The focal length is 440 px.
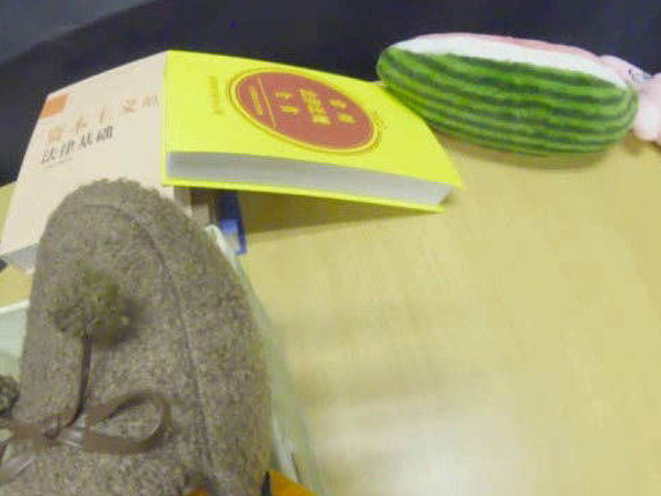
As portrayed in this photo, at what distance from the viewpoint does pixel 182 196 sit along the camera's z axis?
0.328m

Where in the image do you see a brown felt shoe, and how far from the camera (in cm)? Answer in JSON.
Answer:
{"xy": [139, 349], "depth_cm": 10.2}

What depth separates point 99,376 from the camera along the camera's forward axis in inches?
3.76

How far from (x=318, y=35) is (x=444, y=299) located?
44.6 cm

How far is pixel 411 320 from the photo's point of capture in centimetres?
35.7

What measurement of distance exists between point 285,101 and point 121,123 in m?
0.156

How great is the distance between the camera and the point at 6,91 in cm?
46.4

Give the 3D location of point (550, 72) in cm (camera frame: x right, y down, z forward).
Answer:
(22.3, -20.0, 36.0)

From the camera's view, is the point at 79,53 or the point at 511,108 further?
the point at 79,53

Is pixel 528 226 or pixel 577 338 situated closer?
pixel 577 338

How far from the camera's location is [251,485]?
102 mm

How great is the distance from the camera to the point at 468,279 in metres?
0.382

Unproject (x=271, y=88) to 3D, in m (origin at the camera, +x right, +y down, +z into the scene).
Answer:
(-0.048, -0.172, 0.389)

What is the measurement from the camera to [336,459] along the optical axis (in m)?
0.286

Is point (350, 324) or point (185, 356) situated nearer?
point (185, 356)

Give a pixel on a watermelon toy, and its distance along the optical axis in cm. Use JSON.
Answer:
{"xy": [511, 93], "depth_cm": 38.0}

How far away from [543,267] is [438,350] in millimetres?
146

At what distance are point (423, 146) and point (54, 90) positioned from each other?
493 millimetres

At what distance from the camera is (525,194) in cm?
44.7
